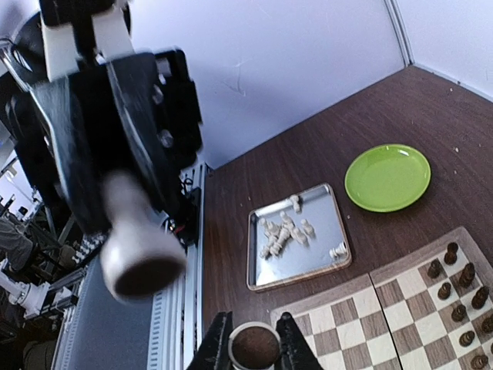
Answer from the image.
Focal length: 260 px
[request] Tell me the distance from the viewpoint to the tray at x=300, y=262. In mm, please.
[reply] Around 390 millimeters.
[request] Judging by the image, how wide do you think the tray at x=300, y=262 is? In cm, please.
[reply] Around 16.8 centimeters.
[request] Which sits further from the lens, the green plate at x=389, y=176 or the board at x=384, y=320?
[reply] The green plate.
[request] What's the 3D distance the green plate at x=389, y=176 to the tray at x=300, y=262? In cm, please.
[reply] Around 20.7 centimeters.
